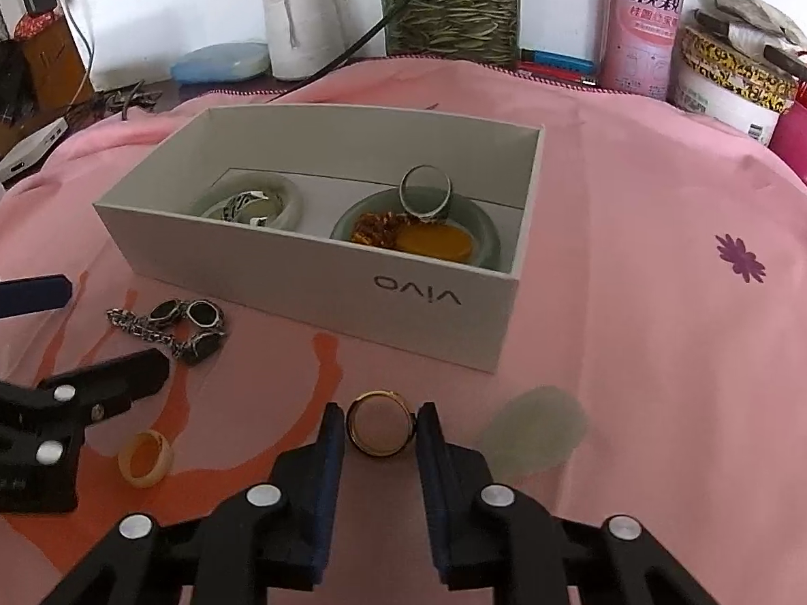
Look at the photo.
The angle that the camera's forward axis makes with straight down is 39 deg.
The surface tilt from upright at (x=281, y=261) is 1 deg.
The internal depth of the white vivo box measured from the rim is 4.4 cm.
